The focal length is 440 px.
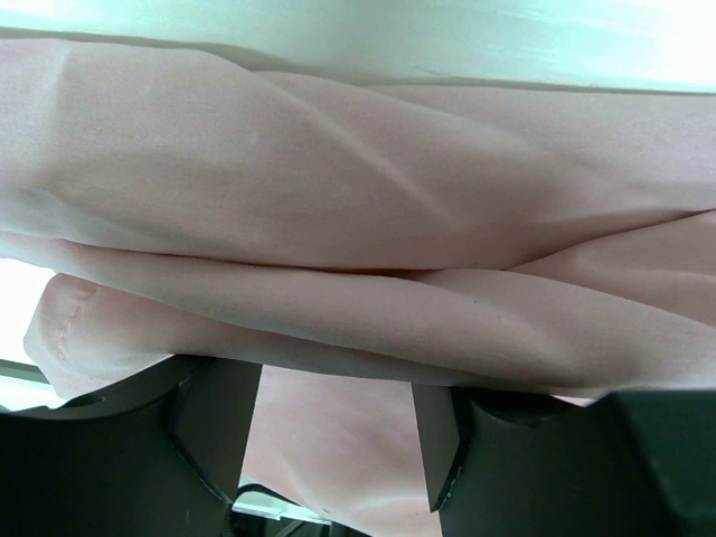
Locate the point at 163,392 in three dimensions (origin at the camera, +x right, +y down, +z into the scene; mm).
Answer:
(-34, 22, 80)

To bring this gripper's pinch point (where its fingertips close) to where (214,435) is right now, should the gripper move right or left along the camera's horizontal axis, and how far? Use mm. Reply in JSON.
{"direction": "left", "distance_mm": 26}

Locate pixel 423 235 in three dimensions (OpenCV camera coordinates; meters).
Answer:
(0.015, -0.008, 0.092)

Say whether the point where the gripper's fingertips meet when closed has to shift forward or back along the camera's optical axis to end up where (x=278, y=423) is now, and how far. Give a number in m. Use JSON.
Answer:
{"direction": "forward", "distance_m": 0.051}

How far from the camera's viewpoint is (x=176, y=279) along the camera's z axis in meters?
0.10

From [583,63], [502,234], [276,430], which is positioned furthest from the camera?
[276,430]

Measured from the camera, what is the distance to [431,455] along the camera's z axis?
104 mm

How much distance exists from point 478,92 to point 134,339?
10.1cm

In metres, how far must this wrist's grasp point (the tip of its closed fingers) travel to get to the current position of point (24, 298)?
0.14

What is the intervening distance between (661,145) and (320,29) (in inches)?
2.53

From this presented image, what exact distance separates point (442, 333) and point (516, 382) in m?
0.02

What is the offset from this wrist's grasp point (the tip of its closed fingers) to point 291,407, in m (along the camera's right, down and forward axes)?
(-0.020, 0.043, 0.044)

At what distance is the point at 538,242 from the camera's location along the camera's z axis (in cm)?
9.6

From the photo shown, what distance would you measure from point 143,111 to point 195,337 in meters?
0.05

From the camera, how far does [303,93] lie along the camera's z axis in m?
0.08

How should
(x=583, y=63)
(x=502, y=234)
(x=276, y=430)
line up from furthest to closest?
(x=276, y=430), (x=502, y=234), (x=583, y=63)

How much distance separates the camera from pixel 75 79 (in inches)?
3.21

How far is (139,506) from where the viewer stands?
0.07 m

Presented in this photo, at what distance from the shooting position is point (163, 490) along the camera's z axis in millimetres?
74

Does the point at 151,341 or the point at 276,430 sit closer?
the point at 151,341

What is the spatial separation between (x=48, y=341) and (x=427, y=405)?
12.2 centimetres

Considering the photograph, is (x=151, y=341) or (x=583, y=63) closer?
(x=583, y=63)

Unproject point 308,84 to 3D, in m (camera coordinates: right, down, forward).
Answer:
(-0.008, -0.035, 0.081)

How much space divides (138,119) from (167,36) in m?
0.02

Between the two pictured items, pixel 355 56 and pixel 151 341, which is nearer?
pixel 355 56

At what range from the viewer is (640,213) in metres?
0.09

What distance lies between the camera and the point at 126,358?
4.78 inches
